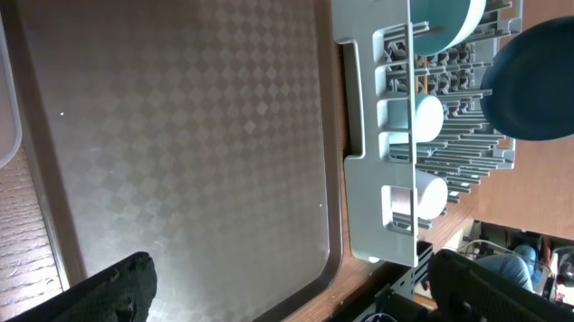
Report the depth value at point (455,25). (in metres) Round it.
I'd estimate 0.36m.
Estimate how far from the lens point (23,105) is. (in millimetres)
Close to 189mm.
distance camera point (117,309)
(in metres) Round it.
Its depth is about 0.08m.
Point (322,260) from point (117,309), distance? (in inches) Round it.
Just about 14in.
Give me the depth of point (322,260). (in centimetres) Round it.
Estimated at 40cm.
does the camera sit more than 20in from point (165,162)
no
